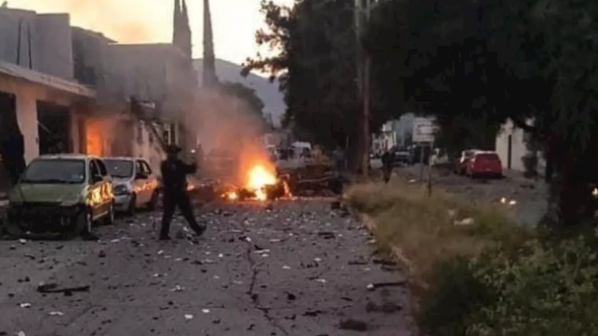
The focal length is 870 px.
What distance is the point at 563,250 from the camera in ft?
21.6

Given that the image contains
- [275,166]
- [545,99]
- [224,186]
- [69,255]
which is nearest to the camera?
[545,99]

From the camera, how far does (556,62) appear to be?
7.94m

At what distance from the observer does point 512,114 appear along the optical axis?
10238mm

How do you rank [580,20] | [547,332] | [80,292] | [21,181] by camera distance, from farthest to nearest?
[21,181], [80,292], [580,20], [547,332]

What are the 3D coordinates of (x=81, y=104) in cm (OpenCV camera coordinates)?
(-894, -262, 3577)

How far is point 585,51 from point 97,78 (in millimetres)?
35263

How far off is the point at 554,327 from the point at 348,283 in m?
7.01

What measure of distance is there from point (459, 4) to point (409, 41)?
77 cm

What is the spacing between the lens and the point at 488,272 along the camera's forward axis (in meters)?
6.15

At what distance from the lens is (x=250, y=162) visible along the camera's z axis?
54831mm

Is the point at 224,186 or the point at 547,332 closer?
the point at 547,332

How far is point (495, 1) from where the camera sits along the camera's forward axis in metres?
8.93

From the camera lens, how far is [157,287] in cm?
1158

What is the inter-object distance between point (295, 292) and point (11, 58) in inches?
881

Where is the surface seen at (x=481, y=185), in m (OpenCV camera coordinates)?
(8.52, 0.84, 40.66)

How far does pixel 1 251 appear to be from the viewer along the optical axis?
1569 cm

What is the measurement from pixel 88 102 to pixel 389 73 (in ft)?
89.2

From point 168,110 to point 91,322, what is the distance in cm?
3895

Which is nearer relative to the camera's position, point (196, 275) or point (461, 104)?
point (461, 104)

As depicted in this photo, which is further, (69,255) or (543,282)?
(69,255)

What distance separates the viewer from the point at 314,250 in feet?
51.1

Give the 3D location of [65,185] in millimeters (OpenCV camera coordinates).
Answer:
(-4951, 368, 18385)
